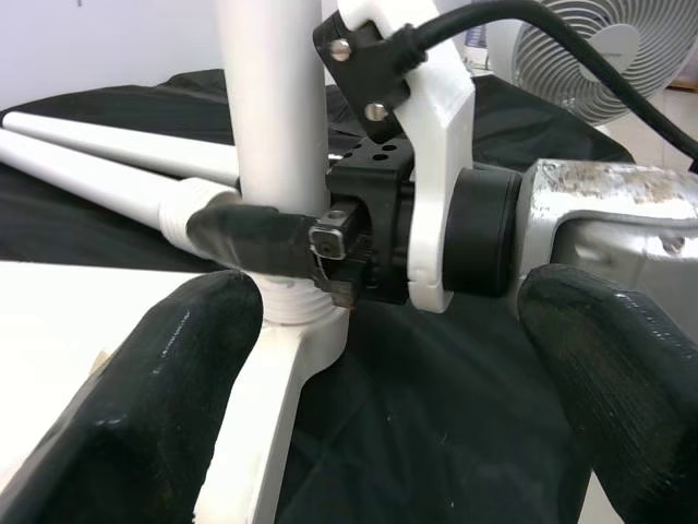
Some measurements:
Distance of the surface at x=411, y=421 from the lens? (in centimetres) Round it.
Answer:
20 centimetres
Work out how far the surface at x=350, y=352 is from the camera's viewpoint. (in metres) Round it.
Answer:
0.23 metres
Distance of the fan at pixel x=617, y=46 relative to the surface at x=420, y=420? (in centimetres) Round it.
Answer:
49 centimetres
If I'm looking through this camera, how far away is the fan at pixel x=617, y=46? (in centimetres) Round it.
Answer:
48 centimetres
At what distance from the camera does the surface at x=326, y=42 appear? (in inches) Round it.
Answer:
5 inches
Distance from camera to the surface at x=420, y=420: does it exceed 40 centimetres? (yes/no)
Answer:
no
